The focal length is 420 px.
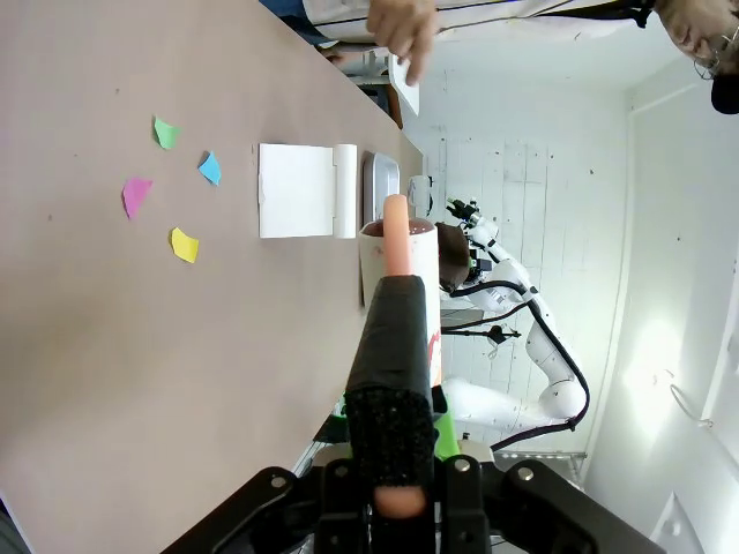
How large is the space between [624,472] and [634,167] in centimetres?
290.0

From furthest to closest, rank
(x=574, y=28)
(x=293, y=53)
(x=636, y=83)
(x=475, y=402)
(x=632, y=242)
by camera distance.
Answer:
(x=632, y=242) > (x=636, y=83) > (x=475, y=402) > (x=574, y=28) > (x=293, y=53)

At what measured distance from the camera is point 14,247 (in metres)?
0.162

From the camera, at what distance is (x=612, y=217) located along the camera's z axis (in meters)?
3.607

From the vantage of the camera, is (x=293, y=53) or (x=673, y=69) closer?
(x=293, y=53)

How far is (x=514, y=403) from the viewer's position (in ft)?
3.618

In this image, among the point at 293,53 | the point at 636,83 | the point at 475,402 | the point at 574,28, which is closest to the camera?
the point at 293,53

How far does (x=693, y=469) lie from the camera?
190.5 centimetres

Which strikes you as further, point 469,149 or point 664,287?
point 469,149

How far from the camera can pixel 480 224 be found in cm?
233.8

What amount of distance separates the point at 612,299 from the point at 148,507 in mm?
4316

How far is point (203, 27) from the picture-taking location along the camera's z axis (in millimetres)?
294

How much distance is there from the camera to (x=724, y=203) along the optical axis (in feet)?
6.485

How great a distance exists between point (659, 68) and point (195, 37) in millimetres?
3846

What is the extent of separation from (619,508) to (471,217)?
9.262 ft

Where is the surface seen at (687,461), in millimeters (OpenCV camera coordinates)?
(2090, 1172, 2002)

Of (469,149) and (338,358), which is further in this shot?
(469,149)

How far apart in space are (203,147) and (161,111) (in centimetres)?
6.3

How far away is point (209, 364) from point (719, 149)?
3.122 m

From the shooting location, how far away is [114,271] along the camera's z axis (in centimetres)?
24.2

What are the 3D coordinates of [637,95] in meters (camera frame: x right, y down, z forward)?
(2.607, -1.829, 3.193)

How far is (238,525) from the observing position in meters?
0.079

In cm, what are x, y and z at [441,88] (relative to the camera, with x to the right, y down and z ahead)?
(71.5, -194.6, 383.3)
